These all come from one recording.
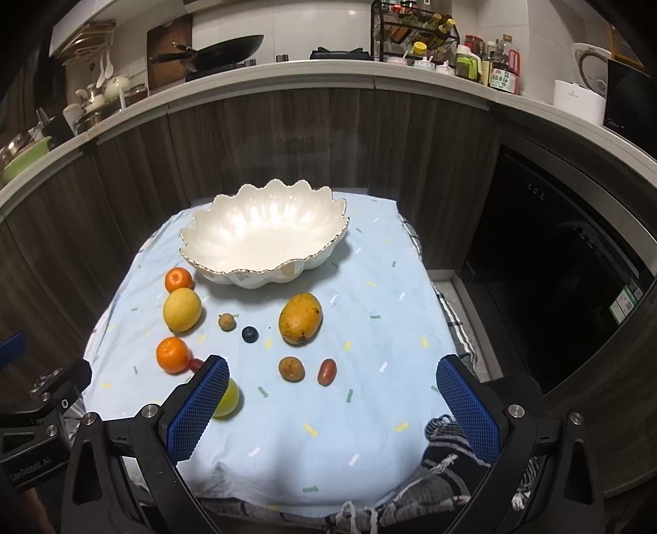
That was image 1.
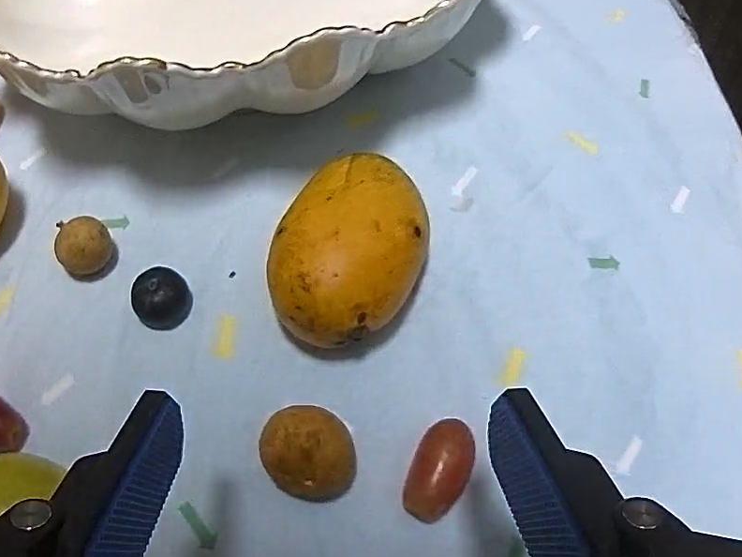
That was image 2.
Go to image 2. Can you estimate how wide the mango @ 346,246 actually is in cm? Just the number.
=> 4.8
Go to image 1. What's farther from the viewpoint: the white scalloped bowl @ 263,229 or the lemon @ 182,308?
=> white scalloped bowl
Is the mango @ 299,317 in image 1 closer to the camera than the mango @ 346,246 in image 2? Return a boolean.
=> false
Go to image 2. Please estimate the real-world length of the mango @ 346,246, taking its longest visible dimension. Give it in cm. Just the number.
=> 6.8
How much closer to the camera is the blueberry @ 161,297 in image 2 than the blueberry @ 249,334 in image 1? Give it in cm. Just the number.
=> 10.8
